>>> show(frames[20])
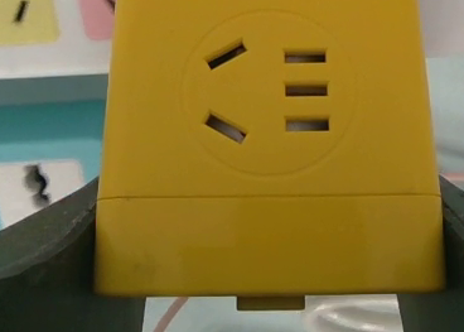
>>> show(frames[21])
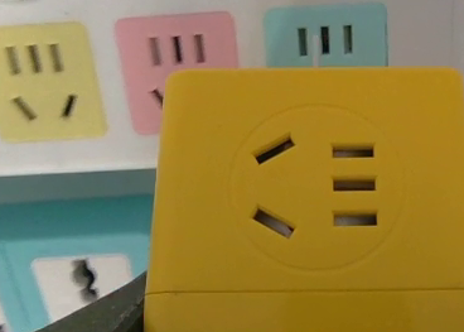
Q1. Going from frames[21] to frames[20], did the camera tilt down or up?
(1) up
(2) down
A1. 2

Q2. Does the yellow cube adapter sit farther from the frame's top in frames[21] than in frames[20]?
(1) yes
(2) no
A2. 1

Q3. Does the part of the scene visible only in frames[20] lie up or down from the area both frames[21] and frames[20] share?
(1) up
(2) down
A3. 2

